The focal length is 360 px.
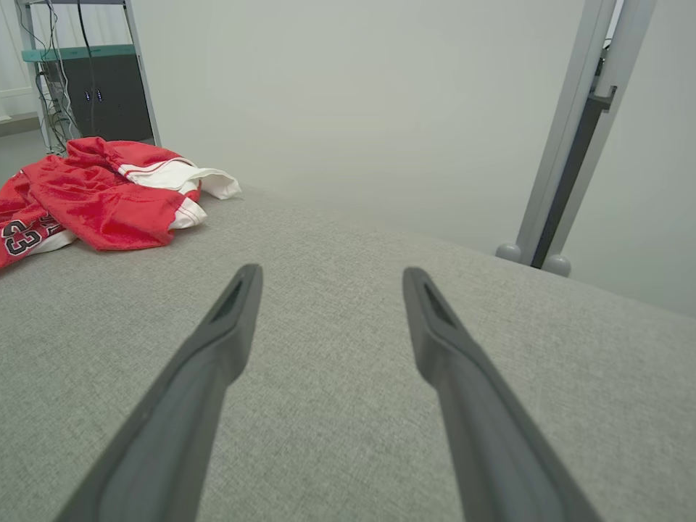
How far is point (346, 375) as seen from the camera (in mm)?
212

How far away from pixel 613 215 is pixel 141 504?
65.3 centimetres

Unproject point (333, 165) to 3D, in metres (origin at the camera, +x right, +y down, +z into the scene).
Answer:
(-0.031, -0.203, 0.746)

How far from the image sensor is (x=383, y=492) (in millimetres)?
158

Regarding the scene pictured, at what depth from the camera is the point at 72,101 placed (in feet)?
5.33

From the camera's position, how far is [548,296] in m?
0.30

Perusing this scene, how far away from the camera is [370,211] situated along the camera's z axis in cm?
74.3

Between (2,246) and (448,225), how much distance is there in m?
0.62

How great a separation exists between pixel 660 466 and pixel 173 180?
49.3 centimetres

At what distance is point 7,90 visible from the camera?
2.12 m

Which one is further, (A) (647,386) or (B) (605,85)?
(B) (605,85)

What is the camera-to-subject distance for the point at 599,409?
0.20 m

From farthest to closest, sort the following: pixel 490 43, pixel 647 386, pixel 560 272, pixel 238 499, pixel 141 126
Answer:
pixel 141 126, pixel 560 272, pixel 490 43, pixel 647 386, pixel 238 499

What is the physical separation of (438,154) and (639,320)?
0.42 metres

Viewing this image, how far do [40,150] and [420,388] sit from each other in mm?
2704

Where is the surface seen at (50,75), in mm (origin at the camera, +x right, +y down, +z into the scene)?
(-1417, -887, 1572)

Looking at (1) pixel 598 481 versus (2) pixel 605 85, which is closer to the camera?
(1) pixel 598 481

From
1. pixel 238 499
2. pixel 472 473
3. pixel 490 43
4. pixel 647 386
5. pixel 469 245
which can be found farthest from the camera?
pixel 469 245

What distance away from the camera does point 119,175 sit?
0.41m

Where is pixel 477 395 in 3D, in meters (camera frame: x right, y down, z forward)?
(0.025, 0.026, 0.069)

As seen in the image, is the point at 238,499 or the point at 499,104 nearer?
the point at 238,499

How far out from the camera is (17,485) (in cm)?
15.6

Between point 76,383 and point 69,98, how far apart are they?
6.639ft
